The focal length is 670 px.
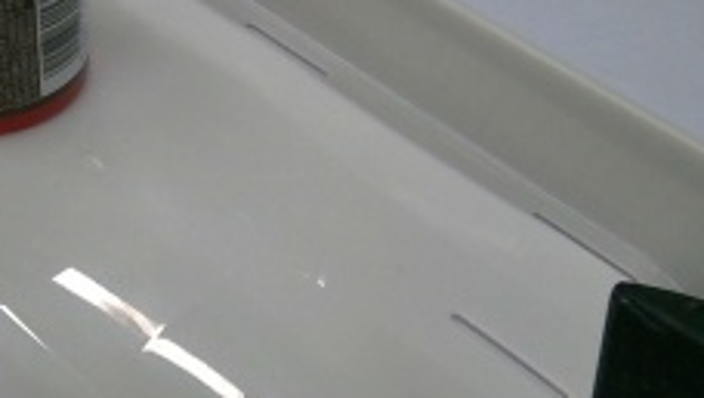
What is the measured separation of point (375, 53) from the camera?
0.241 m

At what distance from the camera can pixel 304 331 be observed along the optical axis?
0.548ft

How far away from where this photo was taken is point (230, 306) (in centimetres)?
16.5

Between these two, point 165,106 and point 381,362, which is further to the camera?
point 165,106

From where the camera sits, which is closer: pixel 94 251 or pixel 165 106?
pixel 94 251

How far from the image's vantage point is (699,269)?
22.0 cm

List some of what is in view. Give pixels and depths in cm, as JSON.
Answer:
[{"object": "tray floor", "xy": [446, 205], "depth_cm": 21.6}]

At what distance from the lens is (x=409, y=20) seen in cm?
23.2

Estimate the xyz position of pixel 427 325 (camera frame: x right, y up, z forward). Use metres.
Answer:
(0.019, -0.034, 0.182)

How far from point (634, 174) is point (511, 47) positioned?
54 mm

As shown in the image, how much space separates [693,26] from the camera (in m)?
0.359

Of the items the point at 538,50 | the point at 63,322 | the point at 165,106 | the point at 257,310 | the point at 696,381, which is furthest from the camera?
the point at 538,50

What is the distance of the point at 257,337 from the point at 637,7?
0.908 ft

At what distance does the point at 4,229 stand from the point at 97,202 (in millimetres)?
25

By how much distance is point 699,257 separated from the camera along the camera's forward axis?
0.219 meters

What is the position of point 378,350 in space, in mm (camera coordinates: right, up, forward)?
(6, -39, 171)

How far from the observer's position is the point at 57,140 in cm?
18.1
